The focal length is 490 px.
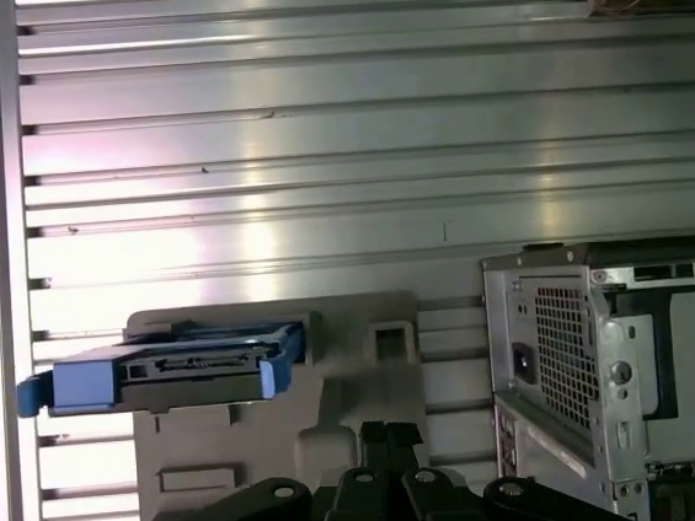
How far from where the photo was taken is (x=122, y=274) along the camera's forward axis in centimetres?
37.6

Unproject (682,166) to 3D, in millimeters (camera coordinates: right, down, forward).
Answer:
(268, -75, 383)

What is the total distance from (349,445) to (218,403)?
0.548ft

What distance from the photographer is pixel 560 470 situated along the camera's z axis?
0.254 m

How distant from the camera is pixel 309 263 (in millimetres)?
377

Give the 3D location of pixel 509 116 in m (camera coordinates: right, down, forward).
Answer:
(0.129, -0.114, 0.383)

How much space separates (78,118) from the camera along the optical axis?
38.0 centimetres

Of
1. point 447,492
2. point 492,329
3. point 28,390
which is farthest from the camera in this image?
point 492,329

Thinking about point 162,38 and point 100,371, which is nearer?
point 100,371

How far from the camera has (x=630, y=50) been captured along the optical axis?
38.5 centimetres

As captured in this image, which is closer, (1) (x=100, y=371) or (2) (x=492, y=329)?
(1) (x=100, y=371)

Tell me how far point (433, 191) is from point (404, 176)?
0.026 m

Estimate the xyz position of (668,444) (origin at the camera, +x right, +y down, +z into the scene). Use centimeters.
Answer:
(14.5, 8.3, 21.7)

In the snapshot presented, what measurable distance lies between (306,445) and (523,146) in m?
0.283

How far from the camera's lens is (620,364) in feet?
0.673

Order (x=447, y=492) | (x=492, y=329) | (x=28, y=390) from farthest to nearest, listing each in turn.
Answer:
(x=492, y=329) → (x=28, y=390) → (x=447, y=492)

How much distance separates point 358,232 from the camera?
37.8 cm

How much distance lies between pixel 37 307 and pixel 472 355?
0.337 meters

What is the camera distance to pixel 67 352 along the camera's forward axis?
1.227ft

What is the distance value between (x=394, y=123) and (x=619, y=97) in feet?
0.600

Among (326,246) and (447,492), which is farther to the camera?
(326,246)

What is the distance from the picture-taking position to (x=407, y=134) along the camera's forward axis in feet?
1.251

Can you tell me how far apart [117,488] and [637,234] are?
449 millimetres
